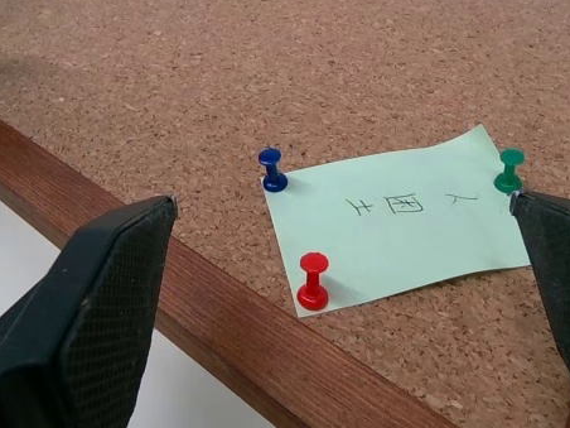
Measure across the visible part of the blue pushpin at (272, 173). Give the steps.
Real size ≈ 1.4 cm
Edges: (268, 147), (276, 192)
Size in pixels = √((276 − 268)² + (192 − 147)²) = 46 px
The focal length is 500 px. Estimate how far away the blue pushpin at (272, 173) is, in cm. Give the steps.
Depth = focal length × real size / size in pixels = 500 × 1.4 / 46 = 15.2 cm
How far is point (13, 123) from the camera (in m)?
0.179
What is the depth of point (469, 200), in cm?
14.5
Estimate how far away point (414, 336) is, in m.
0.115
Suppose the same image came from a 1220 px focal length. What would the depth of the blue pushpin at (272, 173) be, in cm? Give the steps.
Depth = focal length × real size / size in pixels = 1220 × 1.4 / 46 = 37.1 cm
